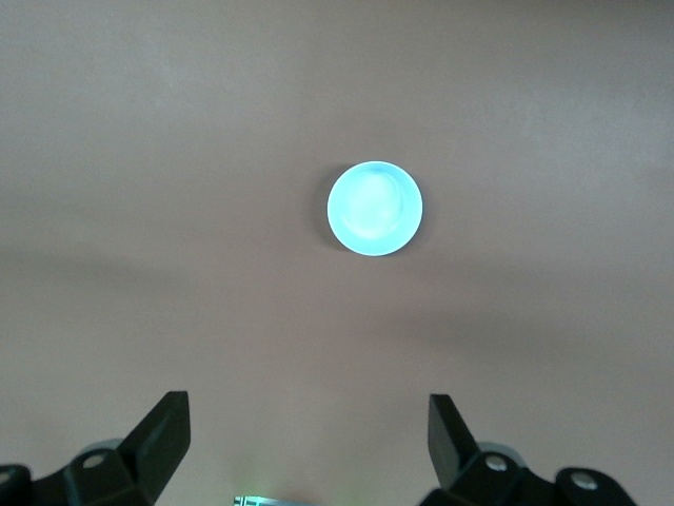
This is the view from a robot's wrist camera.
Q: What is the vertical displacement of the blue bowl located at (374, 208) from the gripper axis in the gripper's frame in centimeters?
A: up: 7.7 centimetres
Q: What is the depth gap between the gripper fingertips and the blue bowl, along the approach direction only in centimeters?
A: 40.1 centimetres
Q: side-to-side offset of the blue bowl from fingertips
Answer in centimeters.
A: right: 6.2 centimetres
